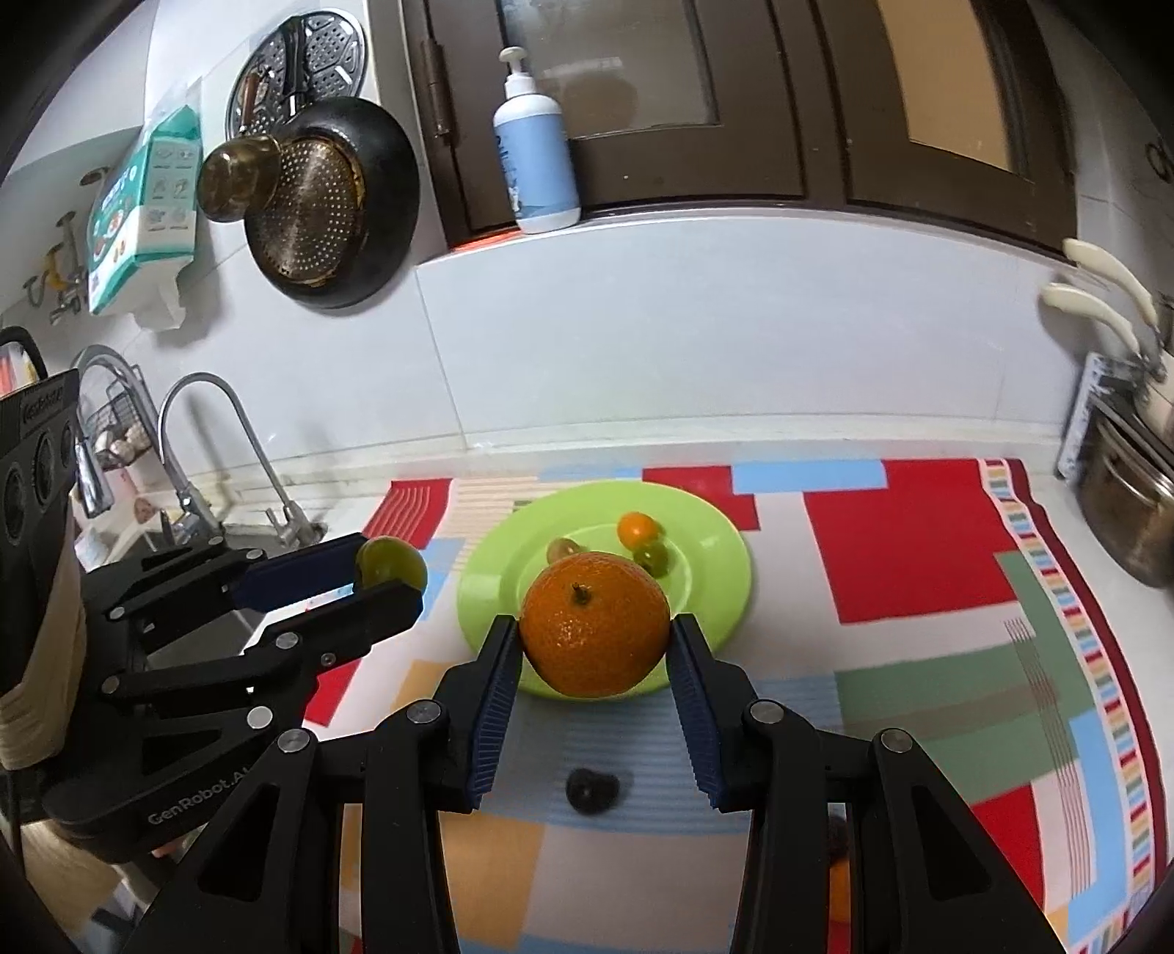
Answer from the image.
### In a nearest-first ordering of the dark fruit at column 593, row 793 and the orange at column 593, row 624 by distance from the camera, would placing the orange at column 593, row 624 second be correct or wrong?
wrong

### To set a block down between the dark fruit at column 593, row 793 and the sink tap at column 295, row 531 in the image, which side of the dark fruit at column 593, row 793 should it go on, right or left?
left

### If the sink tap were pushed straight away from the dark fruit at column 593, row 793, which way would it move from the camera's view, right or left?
left

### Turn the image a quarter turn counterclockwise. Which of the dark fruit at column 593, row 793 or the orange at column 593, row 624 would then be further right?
the dark fruit

